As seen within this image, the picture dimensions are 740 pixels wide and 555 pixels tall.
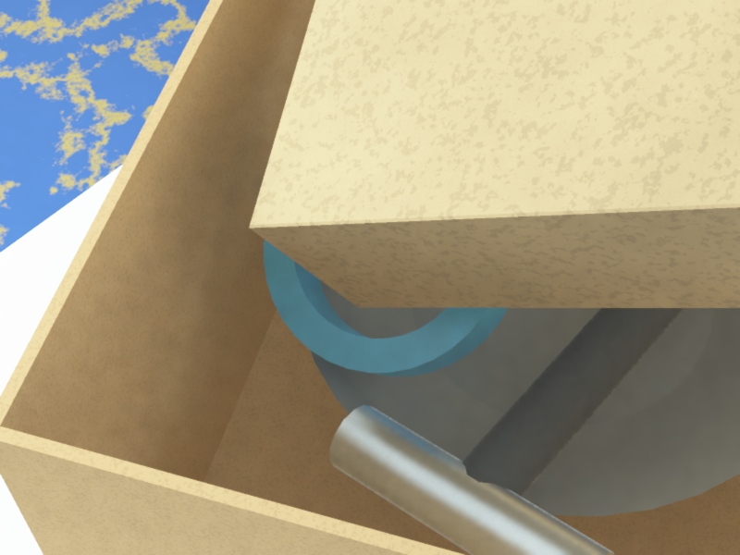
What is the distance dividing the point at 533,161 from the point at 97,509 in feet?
0.576

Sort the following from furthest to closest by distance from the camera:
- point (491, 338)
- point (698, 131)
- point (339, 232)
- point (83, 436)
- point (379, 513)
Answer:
point (379, 513) → point (491, 338) → point (83, 436) → point (339, 232) → point (698, 131)

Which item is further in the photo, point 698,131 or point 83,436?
point 83,436

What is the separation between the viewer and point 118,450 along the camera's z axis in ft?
1.772

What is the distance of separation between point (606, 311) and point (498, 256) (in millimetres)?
115

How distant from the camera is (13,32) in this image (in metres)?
2.067

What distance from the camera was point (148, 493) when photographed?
0.427 m

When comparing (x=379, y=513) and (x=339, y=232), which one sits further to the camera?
(x=379, y=513)

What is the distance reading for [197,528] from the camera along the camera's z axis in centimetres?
43.8

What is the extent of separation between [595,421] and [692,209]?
0.210 m

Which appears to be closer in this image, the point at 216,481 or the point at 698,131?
the point at 698,131

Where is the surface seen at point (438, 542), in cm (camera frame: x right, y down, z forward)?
(3.1, 12.0, 64.0)

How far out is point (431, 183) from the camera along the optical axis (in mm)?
447

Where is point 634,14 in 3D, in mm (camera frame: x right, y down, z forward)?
(80, -80, 430)

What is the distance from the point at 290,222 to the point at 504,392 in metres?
0.161

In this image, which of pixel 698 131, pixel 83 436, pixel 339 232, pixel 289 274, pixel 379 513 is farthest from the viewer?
pixel 379 513

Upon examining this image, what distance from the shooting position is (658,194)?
398 mm

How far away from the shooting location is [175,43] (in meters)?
2.044

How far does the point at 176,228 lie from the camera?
0.544 m

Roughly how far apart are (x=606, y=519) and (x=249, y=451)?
0.169 meters

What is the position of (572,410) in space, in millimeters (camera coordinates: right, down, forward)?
(76, 50, 530)

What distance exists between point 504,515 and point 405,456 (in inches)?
1.74

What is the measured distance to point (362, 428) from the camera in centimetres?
52.8
